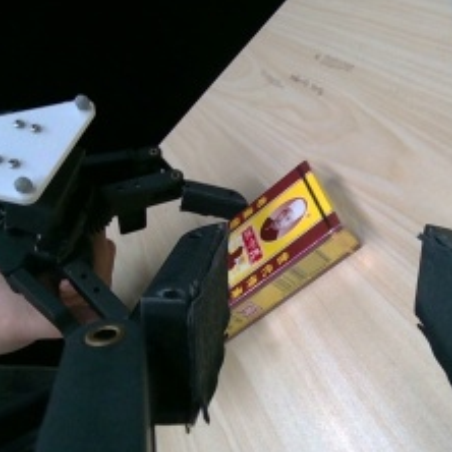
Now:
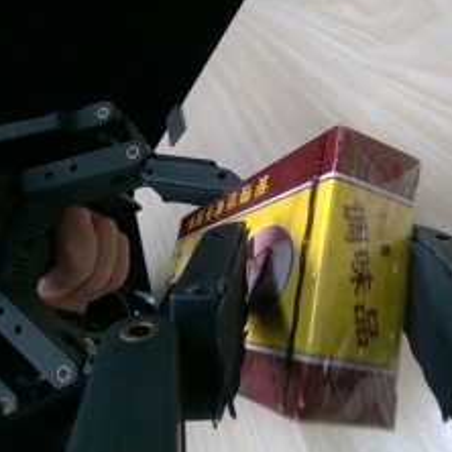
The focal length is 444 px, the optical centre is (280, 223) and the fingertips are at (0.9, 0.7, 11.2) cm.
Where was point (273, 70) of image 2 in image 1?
[226, 151]
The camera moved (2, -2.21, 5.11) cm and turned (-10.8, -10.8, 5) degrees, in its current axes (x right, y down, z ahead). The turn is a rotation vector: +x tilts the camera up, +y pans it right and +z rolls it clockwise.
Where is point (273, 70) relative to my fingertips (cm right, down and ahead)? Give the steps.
Match in image 1: (226, 151)
Lens distortion: small
Without the rotation = (226, 151) rotated by (10.8, 10.8, -5) degrees = (299, 64)
Parallax in x = 299 - 273 = 26 px
Pixels from centre = 299 - 280 = 19 px
Depth = (focal length * move right - pixels from centre * move ahead) / parallax = (444 * 2 - 19 * 5.11) / 26 = (888 - 97.09) / 26 = 790.91 / 26 = 30.4 cm
Right of the camera = (x - centre x) * depth / focal length = (273 - 280) * 30.4 / 444 = -0.5 cm
Down from the camera = (y - centre y) * depth / focal length = (70 - 223) * 30.4 / 444 = -10.5 cm
From the fingertips = (right, down, depth) - fingertips = (-0.5, -10.5, 30.4) - (0.9, 0.7, 11.2) = (-1.4, -11.2, 19.2) cm
If I closed now, would that point be between the fingertips? no
